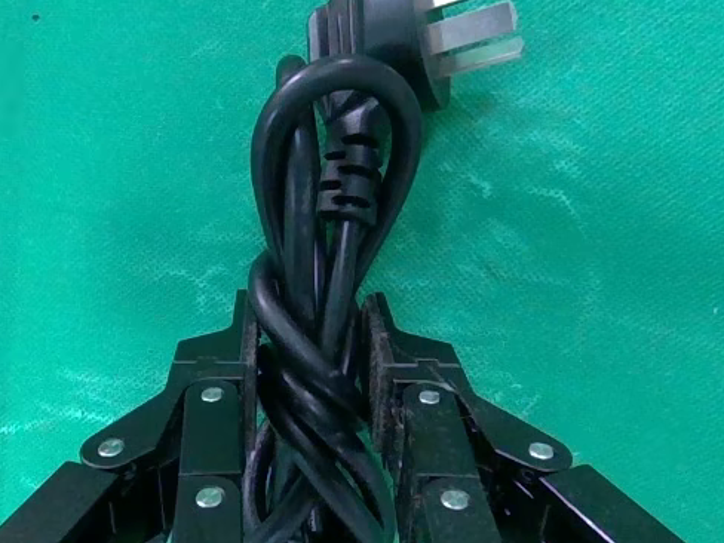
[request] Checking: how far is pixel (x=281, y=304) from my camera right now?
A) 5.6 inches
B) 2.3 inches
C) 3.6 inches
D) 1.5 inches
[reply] A) 5.6 inches
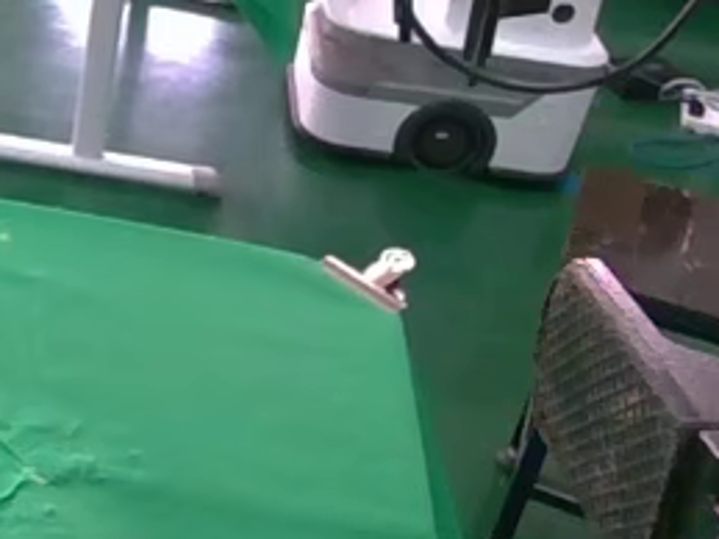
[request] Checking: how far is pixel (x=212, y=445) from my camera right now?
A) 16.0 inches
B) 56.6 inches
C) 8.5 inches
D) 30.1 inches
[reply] D) 30.1 inches
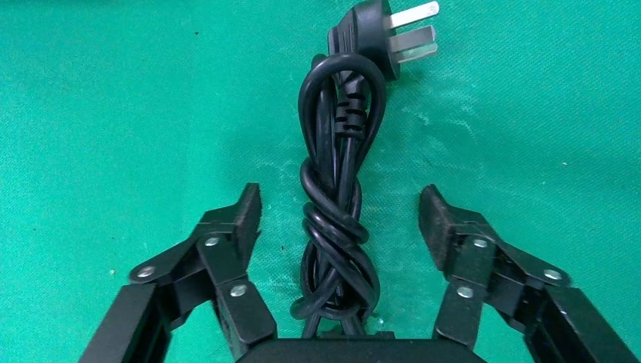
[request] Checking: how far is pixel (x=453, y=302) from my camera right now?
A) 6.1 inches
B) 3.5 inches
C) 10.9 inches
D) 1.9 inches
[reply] B) 3.5 inches
